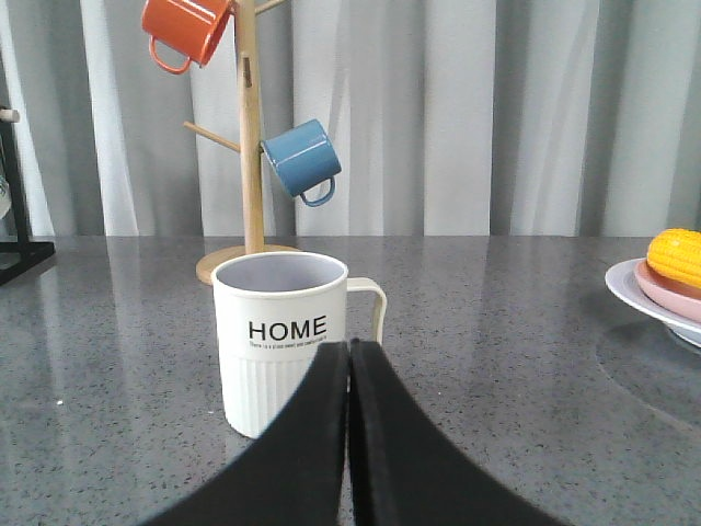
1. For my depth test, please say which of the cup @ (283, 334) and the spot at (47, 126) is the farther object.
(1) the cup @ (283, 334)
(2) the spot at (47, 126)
(2)
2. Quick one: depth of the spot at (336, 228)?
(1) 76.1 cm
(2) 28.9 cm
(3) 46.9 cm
(1)
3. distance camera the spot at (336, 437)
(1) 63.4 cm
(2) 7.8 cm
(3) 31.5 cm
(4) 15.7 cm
(2)
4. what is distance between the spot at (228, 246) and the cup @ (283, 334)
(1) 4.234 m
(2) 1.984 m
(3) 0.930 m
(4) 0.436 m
(4)
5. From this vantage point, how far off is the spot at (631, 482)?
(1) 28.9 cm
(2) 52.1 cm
(1)
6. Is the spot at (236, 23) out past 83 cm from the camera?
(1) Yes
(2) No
(2)
